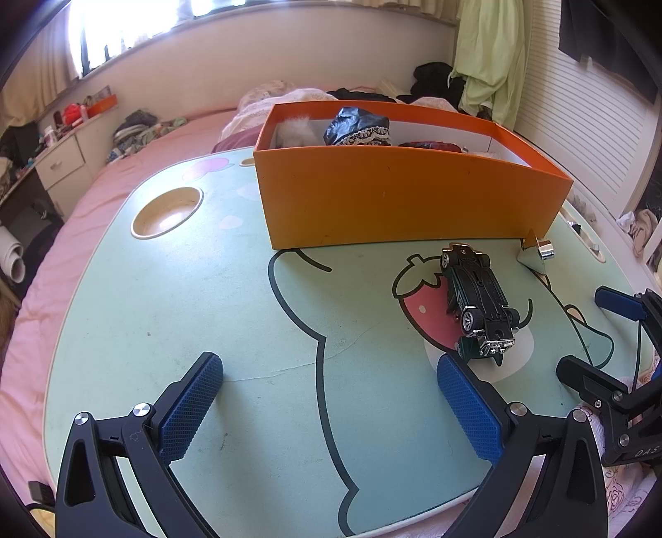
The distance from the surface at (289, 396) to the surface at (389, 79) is 144.6 centimetres.
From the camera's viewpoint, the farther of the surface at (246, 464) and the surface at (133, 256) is the surface at (133, 256).
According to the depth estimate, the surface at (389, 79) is 99.0 centimetres from the camera.
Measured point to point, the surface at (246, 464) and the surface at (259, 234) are 15.6 centimetres apart.
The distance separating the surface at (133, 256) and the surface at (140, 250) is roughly 0.9 centimetres.
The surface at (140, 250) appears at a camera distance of 18.7 centimetres.
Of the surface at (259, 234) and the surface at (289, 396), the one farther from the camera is the surface at (259, 234).
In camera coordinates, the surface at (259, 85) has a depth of 97.2 centimetres.
